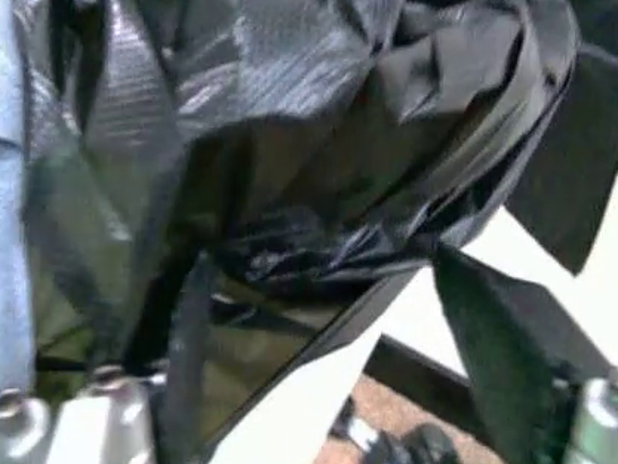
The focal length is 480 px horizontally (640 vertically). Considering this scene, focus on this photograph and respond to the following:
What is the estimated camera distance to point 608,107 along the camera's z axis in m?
0.324

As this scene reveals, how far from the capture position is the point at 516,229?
0.443m

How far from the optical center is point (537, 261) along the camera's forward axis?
444 mm

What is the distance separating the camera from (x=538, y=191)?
38.7 centimetres

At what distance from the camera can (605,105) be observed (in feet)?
1.067

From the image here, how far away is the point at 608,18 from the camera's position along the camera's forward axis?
312mm

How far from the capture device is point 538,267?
1.455 feet

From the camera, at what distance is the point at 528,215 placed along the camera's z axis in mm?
409
